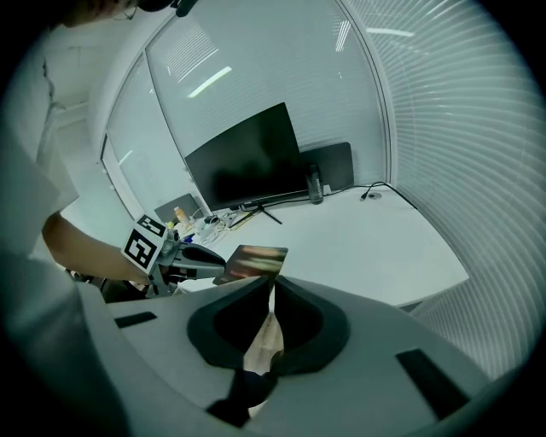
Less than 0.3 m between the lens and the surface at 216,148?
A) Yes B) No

B)

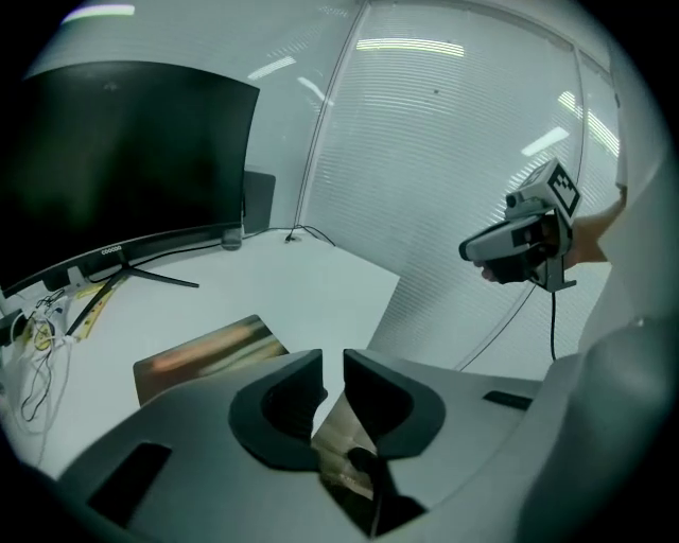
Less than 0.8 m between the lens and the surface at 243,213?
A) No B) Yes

B)

